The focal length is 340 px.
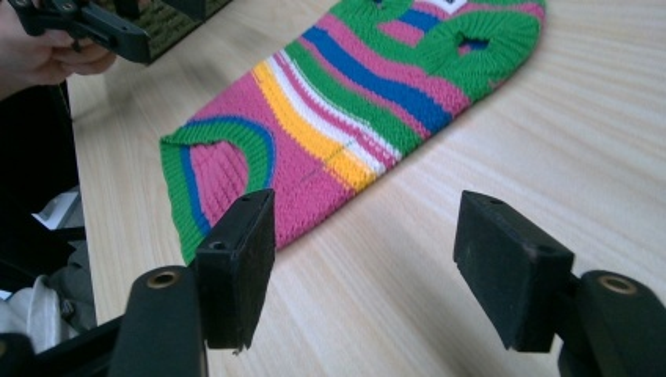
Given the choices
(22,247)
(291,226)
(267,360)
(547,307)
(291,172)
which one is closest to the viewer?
(547,307)

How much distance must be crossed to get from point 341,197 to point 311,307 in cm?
5.6

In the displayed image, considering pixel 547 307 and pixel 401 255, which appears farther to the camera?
pixel 401 255

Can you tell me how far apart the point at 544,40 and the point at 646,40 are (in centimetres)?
4.3

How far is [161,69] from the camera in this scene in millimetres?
372

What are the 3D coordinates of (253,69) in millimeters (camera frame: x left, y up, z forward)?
(64, 98, 278)

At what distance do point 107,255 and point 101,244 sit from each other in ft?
0.053

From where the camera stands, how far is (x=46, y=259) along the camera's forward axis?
0.496 metres

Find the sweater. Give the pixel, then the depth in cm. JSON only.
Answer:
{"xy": [354, 118], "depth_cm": 20.1}

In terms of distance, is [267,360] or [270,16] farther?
[270,16]

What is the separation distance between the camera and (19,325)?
0.303m

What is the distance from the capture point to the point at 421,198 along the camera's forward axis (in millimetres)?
167

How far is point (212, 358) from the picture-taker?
16.6cm

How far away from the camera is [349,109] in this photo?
0.207m

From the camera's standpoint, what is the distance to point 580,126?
15.5 centimetres

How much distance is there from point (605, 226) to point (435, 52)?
12.6 centimetres

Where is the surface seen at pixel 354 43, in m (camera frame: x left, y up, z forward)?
(-0.016, 0.103, 0.239)

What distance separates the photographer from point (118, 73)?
0.419 meters
